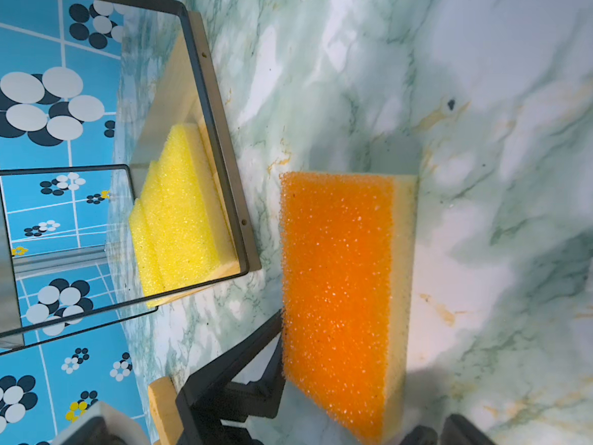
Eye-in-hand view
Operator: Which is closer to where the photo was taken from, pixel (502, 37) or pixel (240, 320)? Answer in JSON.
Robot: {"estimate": "pixel (502, 37)"}
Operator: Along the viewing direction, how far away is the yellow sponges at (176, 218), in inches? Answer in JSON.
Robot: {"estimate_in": 11.2}
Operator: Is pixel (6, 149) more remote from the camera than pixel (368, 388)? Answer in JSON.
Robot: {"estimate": true}
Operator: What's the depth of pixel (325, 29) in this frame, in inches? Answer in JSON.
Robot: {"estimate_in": 6.8}
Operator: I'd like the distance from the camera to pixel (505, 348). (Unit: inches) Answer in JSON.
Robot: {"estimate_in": 4.9}
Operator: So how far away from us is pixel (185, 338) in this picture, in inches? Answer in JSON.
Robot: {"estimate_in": 16.3}
